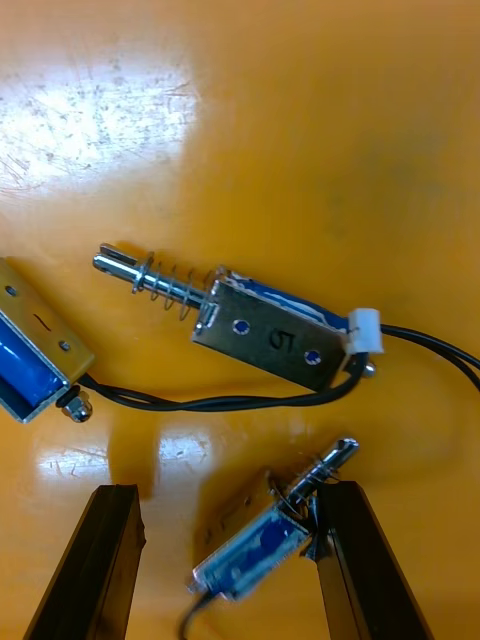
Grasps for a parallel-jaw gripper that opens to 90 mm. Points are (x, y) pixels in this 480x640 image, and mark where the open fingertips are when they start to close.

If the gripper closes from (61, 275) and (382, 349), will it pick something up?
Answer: Yes

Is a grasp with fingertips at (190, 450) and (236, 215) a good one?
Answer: Yes

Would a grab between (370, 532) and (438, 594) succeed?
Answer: No

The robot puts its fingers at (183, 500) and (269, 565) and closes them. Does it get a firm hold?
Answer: Yes

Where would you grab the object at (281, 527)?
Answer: [[168, 471], [293, 580]]

